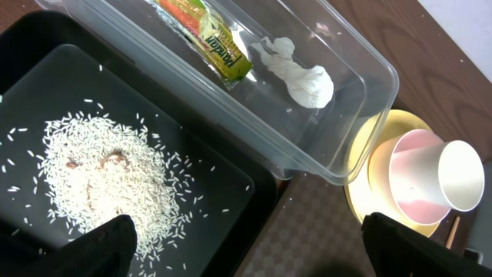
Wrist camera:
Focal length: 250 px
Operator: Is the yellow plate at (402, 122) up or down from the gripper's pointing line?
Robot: down
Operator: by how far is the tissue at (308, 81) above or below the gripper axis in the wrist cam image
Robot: up by 0.7 centimetres
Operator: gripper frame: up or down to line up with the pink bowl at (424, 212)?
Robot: down
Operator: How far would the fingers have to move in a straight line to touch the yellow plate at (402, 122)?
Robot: 34.5 centimetres
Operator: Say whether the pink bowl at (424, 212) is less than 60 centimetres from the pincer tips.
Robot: yes
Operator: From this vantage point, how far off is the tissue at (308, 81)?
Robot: 27.7 centimetres
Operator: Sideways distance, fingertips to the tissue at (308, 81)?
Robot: right by 6.7 centimetres
